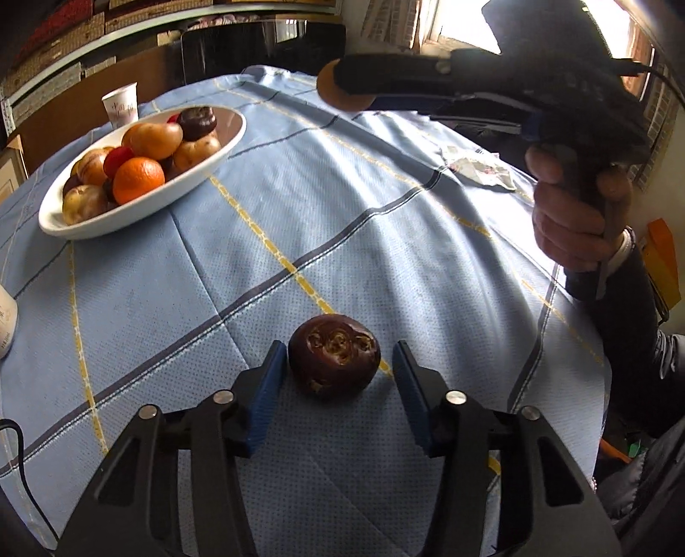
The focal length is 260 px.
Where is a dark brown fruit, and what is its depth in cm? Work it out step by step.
Location: (334, 354)
Opposite edges: (289, 361), (380, 352)
Size in the image = √((380 − 289)² + (361 − 352)²) = 91 px
Physical size ≈ 4.2 cm
Distance from the camera = focal length × physical size ÷ size in the image = 260 × 4.2 ÷ 91 = 12.0 cm
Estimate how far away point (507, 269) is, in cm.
18.4
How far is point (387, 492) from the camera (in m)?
0.091
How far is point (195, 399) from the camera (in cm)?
11.0
